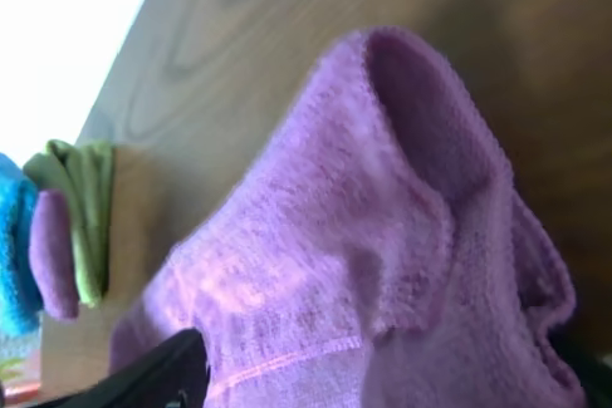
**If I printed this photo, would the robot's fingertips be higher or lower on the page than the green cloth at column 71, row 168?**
lower

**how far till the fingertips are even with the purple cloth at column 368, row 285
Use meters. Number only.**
0.017

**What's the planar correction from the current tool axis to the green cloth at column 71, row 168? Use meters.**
left 0.279, then down 0.056

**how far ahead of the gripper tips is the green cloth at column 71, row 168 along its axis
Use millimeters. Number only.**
300

